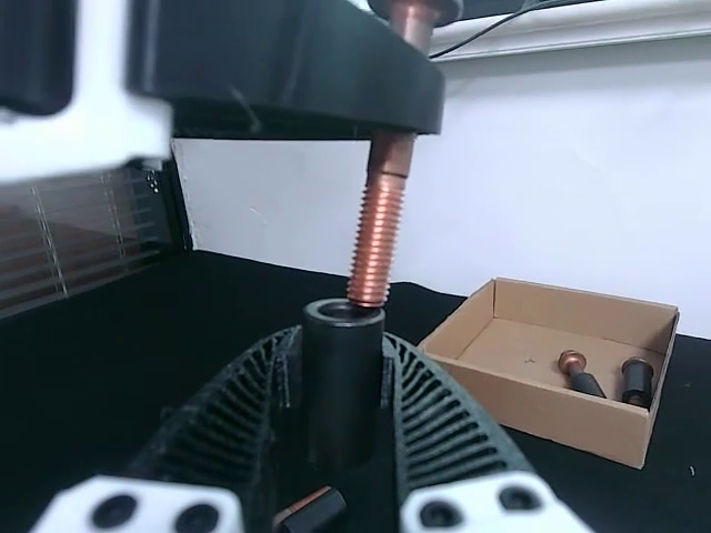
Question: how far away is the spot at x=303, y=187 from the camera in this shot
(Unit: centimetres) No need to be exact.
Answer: Around 61 cm

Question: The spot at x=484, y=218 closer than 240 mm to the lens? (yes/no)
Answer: No

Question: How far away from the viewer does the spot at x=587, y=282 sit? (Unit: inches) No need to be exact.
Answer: Around 18 in

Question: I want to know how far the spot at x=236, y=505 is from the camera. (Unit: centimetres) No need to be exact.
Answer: Around 7 cm

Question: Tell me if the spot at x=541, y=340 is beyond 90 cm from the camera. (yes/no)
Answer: No

